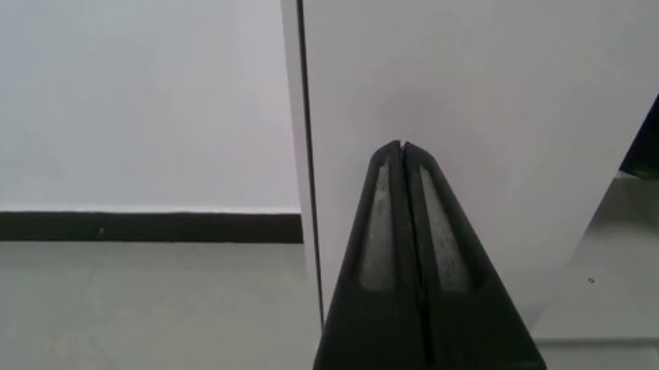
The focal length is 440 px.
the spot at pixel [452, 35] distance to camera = 26 cm
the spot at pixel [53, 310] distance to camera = 75 cm
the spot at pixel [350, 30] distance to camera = 26 cm
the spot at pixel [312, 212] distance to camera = 35 cm
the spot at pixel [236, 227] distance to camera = 79 cm
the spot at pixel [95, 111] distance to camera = 66 cm
